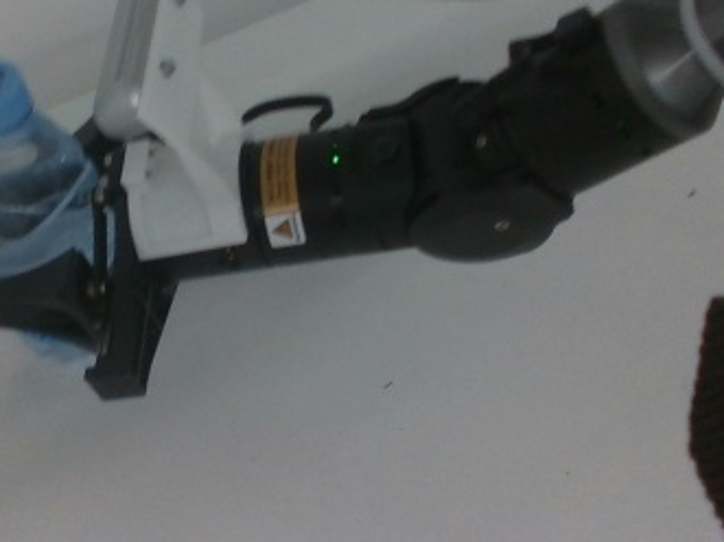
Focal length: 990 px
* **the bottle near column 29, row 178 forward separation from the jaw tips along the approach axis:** 28.1 centimeters.
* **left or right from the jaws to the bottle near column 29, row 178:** Left.
